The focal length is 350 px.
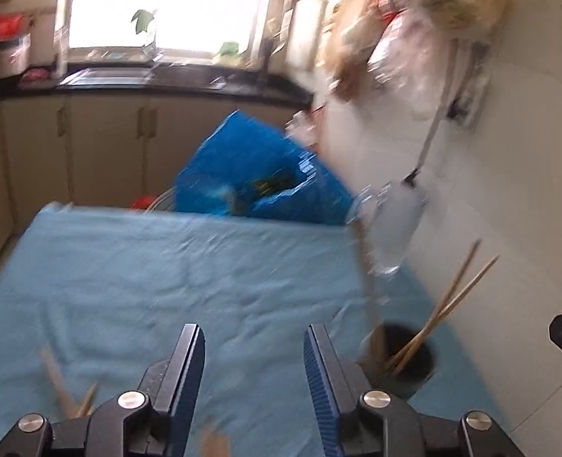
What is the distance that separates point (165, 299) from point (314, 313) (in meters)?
0.207

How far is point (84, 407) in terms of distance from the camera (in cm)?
26.8

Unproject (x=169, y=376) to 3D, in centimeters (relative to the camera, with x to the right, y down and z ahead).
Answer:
(-3.0, 4.1, 8.5)

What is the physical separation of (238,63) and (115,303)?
1794 millimetres

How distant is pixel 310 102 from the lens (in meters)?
1.480

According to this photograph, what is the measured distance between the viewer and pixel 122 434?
0.196ft

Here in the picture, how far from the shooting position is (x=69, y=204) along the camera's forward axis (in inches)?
57.09

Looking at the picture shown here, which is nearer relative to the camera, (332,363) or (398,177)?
(332,363)

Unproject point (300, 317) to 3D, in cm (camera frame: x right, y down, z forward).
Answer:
(2.8, 12.3, 46.8)

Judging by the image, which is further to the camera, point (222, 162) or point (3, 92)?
point (3, 92)

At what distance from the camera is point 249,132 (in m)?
0.836

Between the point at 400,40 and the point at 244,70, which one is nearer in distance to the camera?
the point at 400,40

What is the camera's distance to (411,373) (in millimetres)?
324

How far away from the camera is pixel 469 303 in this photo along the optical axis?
0.609 m

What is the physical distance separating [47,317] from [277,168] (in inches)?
27.13

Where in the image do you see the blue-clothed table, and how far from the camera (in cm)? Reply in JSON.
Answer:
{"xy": [158, 274], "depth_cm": 47.0}

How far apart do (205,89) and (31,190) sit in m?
0.979

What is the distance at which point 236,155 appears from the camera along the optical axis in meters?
0.849
